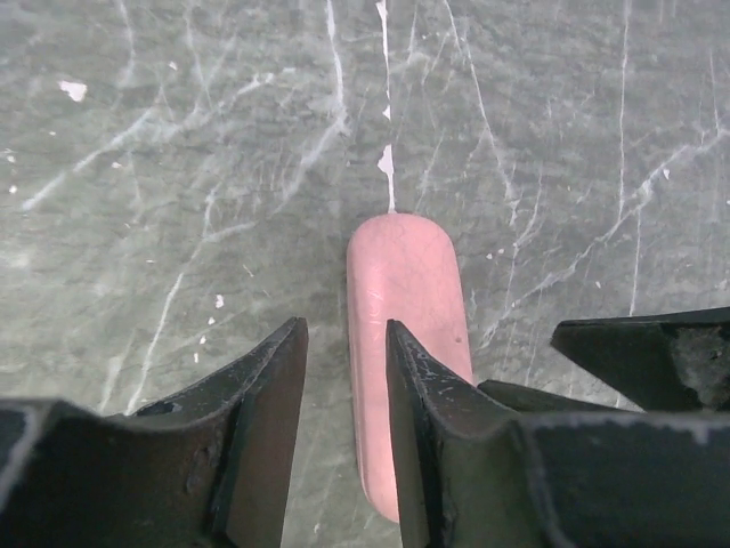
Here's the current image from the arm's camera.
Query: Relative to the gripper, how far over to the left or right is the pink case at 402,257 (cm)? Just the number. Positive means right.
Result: 1.8
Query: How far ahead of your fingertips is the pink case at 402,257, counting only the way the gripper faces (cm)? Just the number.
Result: 8.1
